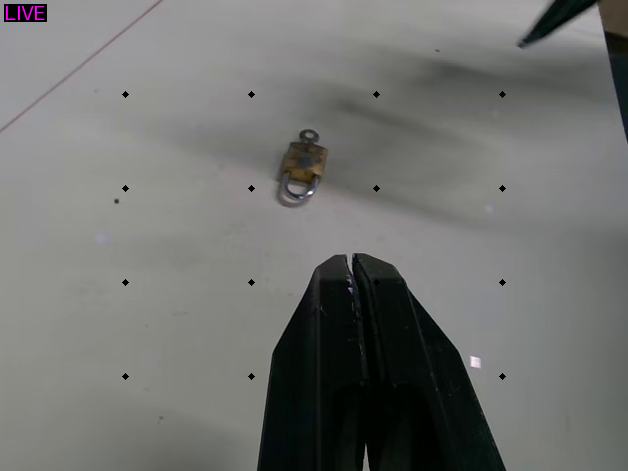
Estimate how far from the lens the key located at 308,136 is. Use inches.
9.5 inches
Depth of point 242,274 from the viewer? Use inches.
7.3 inches
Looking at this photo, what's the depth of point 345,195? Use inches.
8.6 inches
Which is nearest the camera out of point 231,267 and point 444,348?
point 444,348
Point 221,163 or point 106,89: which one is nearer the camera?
point 221,163
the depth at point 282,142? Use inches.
9.3 inches
